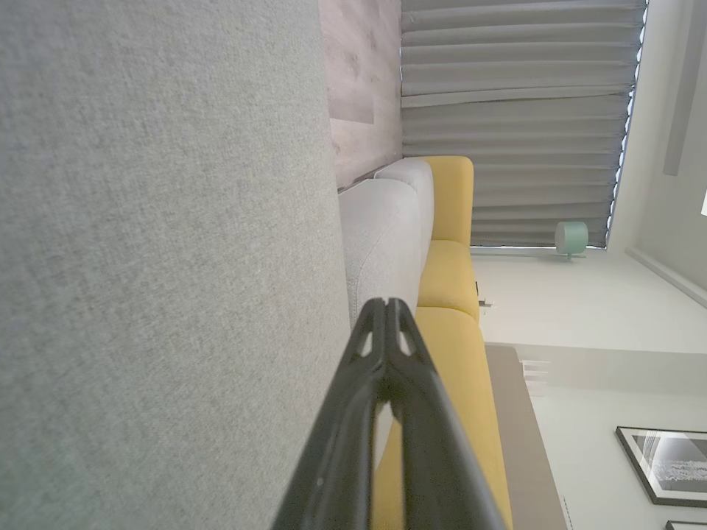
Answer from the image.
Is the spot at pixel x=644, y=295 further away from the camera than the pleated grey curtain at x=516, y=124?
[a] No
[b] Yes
a

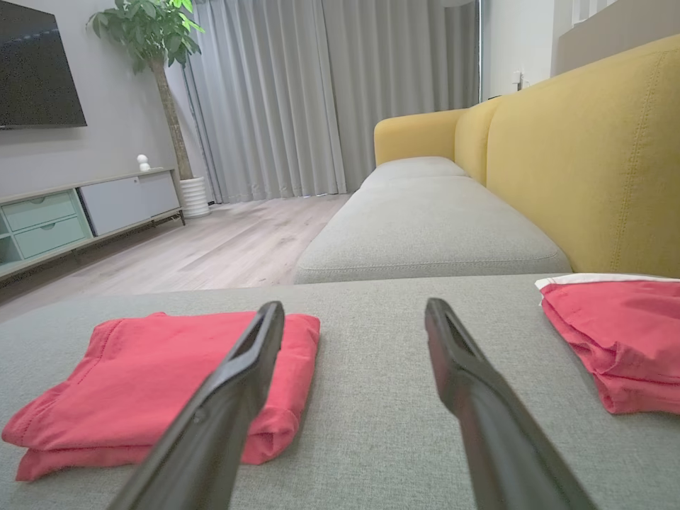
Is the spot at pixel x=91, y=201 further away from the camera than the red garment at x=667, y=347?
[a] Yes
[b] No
a

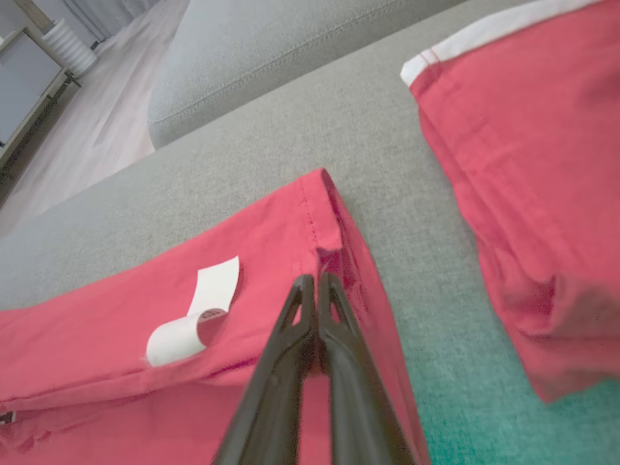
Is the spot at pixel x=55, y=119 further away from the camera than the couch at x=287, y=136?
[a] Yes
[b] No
a

